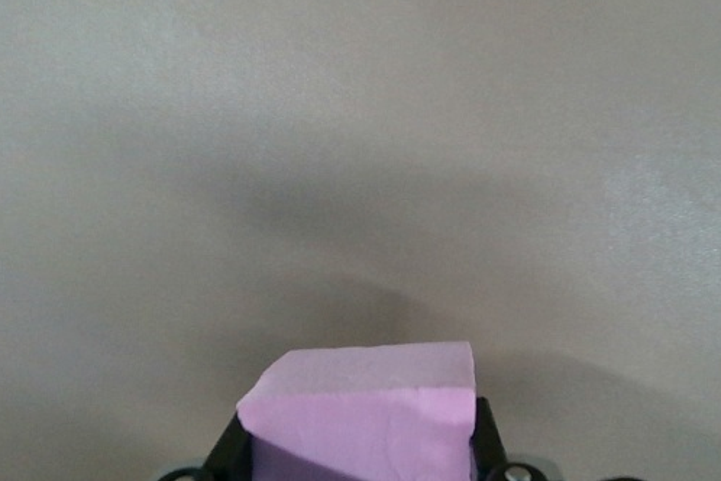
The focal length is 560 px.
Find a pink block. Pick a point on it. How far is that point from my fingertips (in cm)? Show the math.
Where the fingertips would meet: pixel (366, 420), depth ~ 16.4 cm
Pink block: pixel (362, 431), depth ~ 13.4 cm
Forward = object depth - fingertip depth = 13.4 - 16.4 = -3.0 cm
Right of the fingertips ~ 0.1 cm
Down from the fingertips ~ -0.9 cm
Straight-line distance = sqrt(forward**2 + right**2 + down**2) = sqrt((-3.0)**2 + 0.1**2 + (-0.9)**2) = 3.1 cm
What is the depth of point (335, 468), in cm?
13.4
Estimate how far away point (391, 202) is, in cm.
25.3
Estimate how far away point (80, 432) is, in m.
0.291
